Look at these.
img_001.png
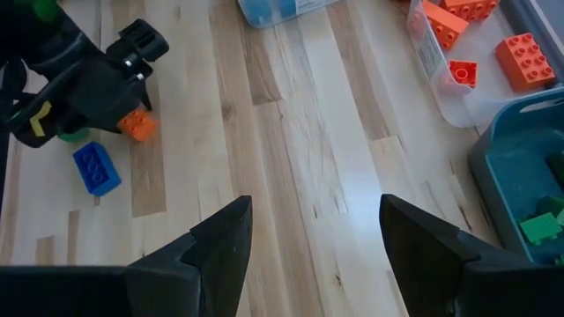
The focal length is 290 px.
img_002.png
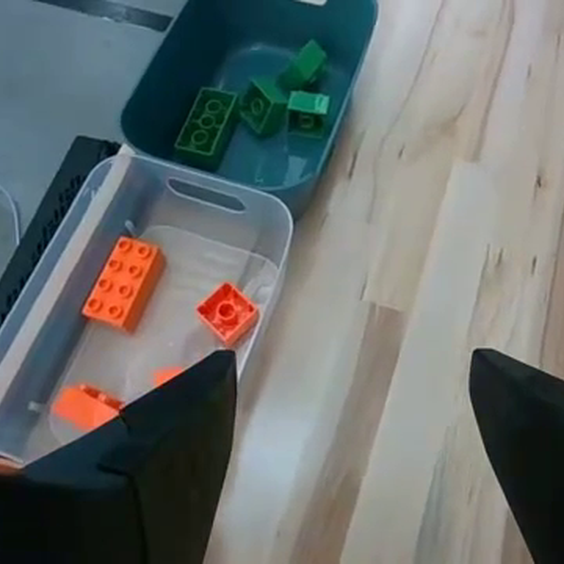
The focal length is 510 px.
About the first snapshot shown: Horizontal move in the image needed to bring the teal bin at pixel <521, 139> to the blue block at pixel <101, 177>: left.
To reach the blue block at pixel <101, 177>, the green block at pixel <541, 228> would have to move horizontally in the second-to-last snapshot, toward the left.
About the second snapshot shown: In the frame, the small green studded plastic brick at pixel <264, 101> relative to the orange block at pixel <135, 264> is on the right.
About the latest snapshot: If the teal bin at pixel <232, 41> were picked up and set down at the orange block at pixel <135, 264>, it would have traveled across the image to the left.
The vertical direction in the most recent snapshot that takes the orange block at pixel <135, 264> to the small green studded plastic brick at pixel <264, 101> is up.
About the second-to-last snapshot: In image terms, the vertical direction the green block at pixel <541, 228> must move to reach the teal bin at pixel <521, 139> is up.
